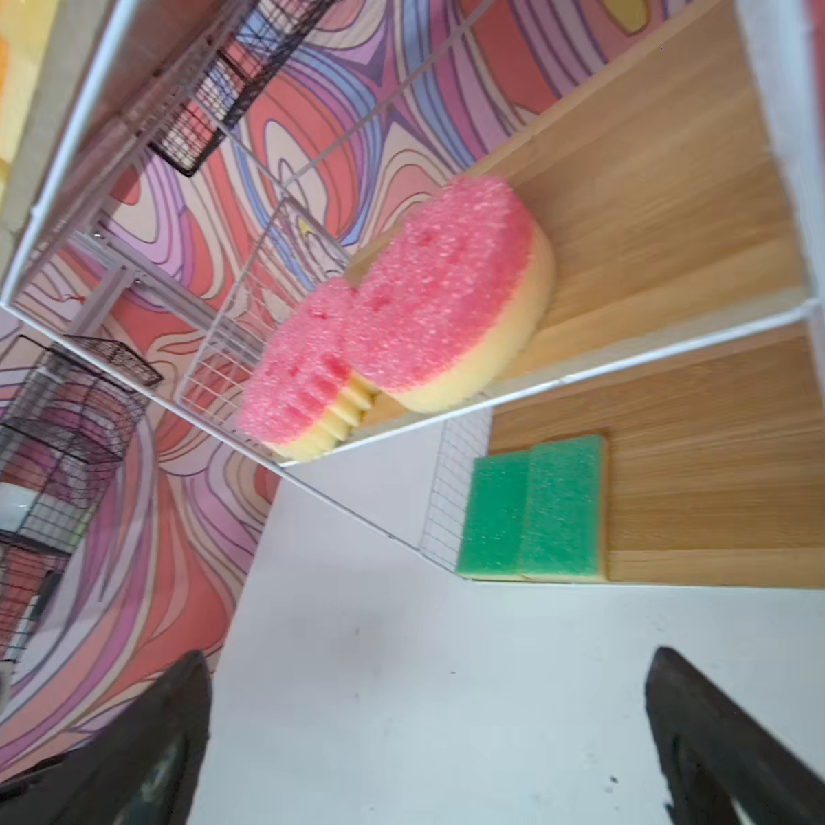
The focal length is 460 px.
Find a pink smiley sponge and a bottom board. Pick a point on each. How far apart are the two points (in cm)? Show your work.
Pink smiley sponge: at (454, 293), depth ≈ 18.0 cm
Bottom board: at (724, 474), depth ≈ 34.7 cm
Offset across the image ≈ 23.1 cm
Depth offset = 34.7 − 18.0 = 16.7 cm
Straight-line distance = √(offset across the image² + depth offset²) = √(23.1² + 16.7²) = 28.5 cm
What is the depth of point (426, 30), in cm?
44.7
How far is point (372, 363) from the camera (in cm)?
20.5
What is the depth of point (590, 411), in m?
0.457
